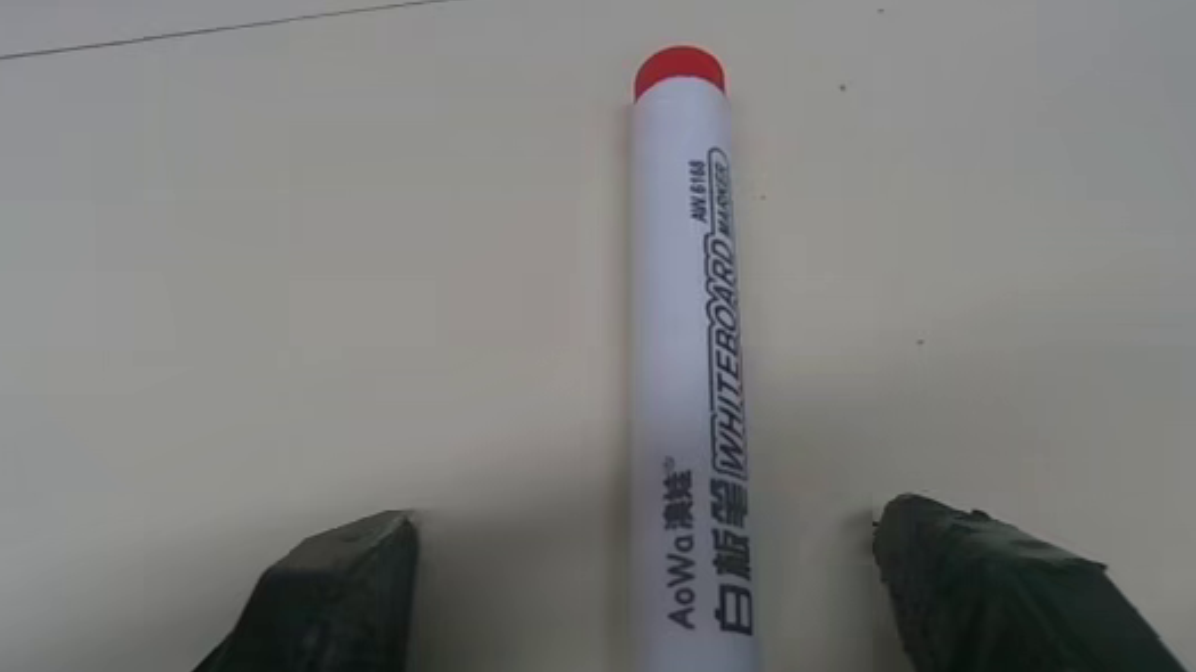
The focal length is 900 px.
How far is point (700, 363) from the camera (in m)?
0.105
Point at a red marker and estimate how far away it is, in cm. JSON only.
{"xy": [695, 413], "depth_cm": 10.2}
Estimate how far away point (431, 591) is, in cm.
10.4
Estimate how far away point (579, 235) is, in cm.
13.1
